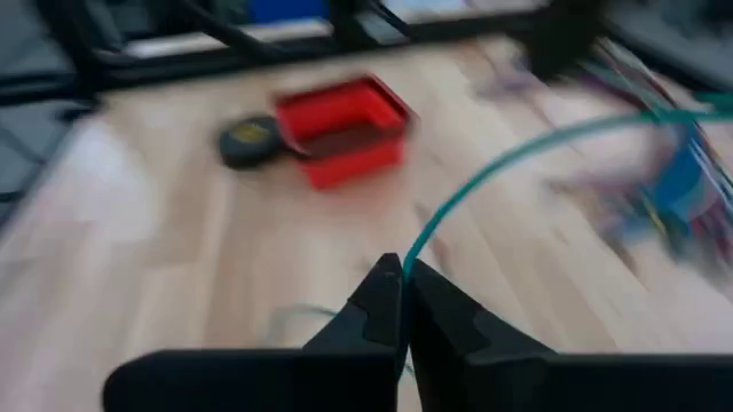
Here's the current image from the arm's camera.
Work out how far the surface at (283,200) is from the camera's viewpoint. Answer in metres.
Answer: about 0.338 metres
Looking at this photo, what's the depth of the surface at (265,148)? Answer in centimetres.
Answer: about 36.7 centimetres
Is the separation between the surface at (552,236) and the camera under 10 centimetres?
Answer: no
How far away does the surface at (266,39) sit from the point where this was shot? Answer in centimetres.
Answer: about 57.7 centimetres
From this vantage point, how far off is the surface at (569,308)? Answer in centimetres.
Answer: about 24.5 centimetres
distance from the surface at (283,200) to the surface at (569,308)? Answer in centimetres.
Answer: about 24.2 centimetres
